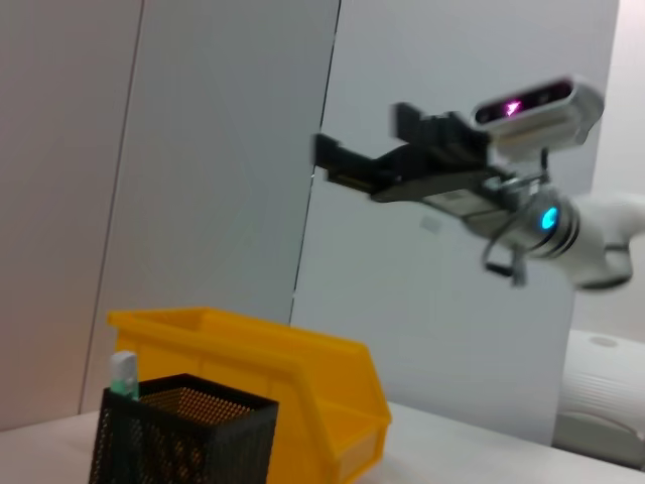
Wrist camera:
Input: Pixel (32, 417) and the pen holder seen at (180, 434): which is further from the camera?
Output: pixel (32, 417)
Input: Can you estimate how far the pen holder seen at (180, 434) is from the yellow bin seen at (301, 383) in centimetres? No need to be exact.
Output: around 15 cm
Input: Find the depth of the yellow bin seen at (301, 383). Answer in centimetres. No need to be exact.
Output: around 44 cm
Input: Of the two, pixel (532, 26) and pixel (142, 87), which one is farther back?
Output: pixel (532, 26)
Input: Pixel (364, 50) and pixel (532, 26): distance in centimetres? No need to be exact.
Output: around 25 cm
